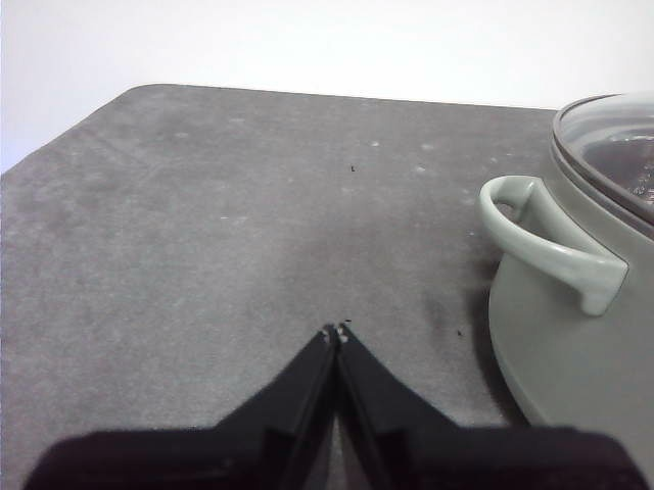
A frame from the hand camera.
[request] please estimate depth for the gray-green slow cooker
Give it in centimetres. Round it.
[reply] 20 centimetres
